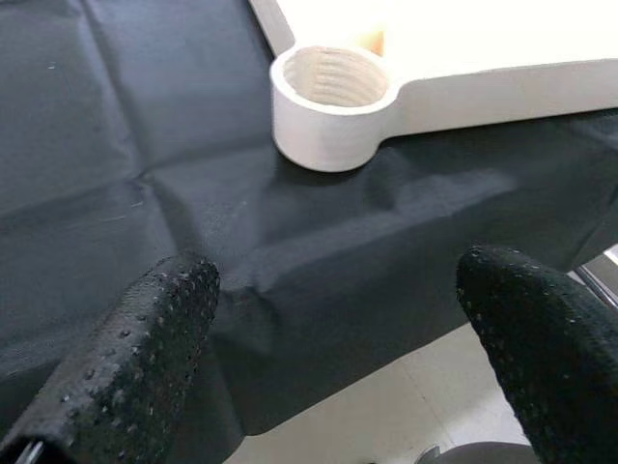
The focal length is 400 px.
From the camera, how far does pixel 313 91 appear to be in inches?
7.70

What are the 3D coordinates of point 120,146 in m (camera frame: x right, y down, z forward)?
(-0.093, -0.039, 0.186)

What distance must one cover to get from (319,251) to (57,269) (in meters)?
0.10

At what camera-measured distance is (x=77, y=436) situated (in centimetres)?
4.9

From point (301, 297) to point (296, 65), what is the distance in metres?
0.11

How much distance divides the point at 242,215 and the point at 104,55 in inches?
5.58

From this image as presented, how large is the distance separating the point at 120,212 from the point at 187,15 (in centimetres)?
17.0

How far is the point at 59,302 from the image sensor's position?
138 millimetres

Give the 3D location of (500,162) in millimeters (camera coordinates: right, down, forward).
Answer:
(98, -35, 209)

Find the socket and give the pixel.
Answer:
(332, 104)

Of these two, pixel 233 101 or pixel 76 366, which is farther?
pixel 233 101

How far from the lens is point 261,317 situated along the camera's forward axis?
15.6cm

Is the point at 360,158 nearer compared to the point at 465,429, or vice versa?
the point at 360,158

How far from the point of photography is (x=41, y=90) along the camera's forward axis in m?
0.20

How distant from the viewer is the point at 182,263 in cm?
8.7

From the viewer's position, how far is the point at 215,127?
0.663 feet

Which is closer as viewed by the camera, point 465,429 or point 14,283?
point 14,283

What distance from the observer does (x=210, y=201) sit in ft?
0.56
